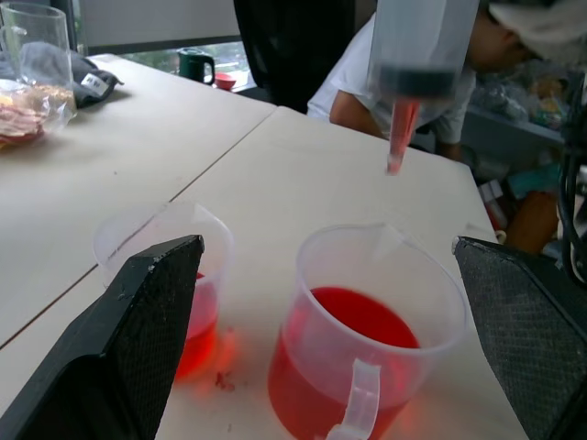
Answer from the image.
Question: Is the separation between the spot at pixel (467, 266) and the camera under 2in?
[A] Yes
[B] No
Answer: [B] No

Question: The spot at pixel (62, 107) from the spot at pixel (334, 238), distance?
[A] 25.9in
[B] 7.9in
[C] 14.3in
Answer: [C] 14.3in

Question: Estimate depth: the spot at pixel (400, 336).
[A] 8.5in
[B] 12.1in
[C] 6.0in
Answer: [A] 8.5in

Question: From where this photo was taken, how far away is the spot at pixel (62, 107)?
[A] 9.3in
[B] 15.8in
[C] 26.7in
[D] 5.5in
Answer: [B] 15.8in

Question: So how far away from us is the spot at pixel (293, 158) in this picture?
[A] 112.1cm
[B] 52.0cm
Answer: [B] 52.0cm

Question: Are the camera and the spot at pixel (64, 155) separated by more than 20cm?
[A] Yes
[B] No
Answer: [A] Yes

